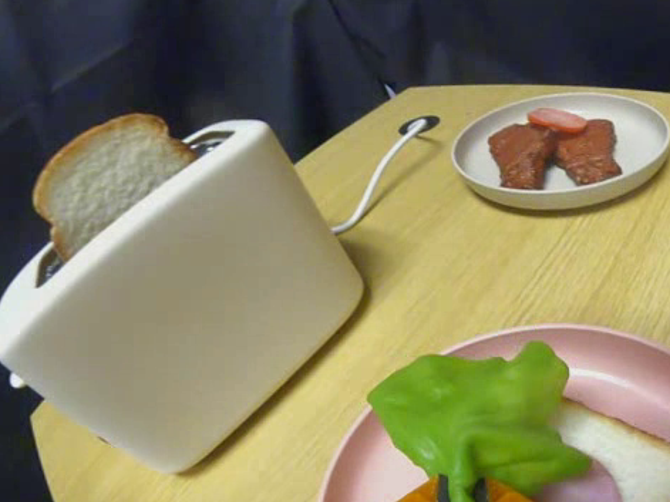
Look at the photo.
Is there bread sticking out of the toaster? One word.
Yes
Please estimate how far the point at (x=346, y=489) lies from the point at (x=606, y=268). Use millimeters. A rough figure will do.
The vector from the point at (x=346, y=489) to the point at (x=606, y=268) has a length of 227 mm.
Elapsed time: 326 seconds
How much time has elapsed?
326 seconds have elapsed.
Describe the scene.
A light wooden table stands in front of dark draped fabric. On it are a pale kitchen appliance, a white plate of brown meat-like pieces with a red slice on top, and a pink plate. A green leafy item is in front of the camera at the gripper, over the pink plate.
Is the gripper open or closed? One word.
Closed
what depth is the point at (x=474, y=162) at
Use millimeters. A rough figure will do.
The camera is separated from the point at (x=474, y=162) by 437 mm.
